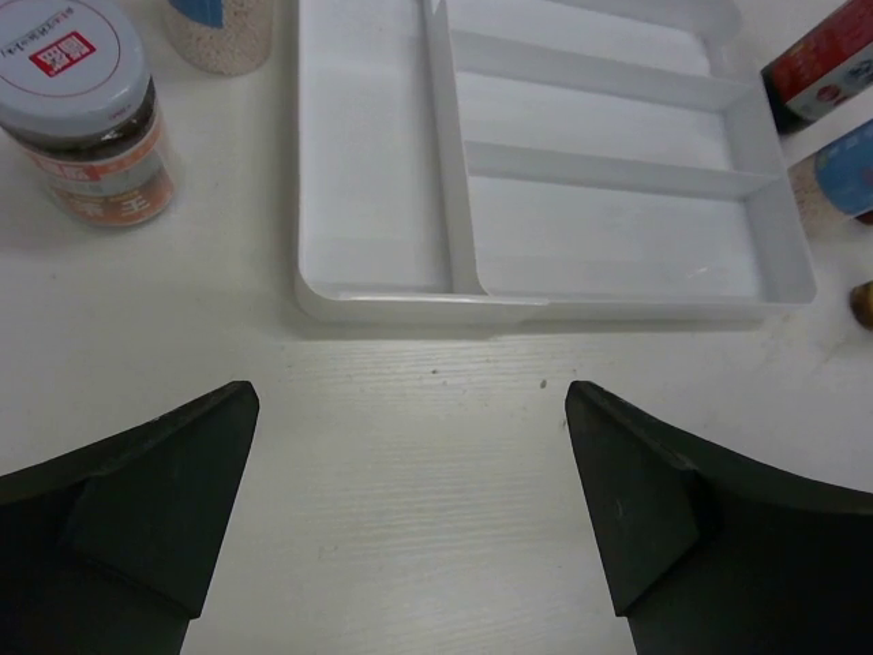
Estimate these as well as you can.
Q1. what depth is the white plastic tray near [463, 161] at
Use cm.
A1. Roughly 30.7 centimetres

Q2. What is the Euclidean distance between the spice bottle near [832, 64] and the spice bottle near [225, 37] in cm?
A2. Roughly 42.9 centimetres

